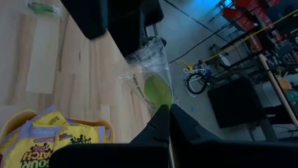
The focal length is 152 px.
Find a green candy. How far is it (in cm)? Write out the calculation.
Location: (157, 90)
Edges: (145, 95), (169, 88)
Span in pixels = √((169 - 145)² + (95 - 88)²) = 25 px
Physical span ≈ 2.0 cm
Depth = focal length × physical span / span in pixels = 152 × 2.0 / 25 = 12.2 cm
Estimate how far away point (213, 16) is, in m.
4.267
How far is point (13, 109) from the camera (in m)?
0.248
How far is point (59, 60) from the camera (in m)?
0.327
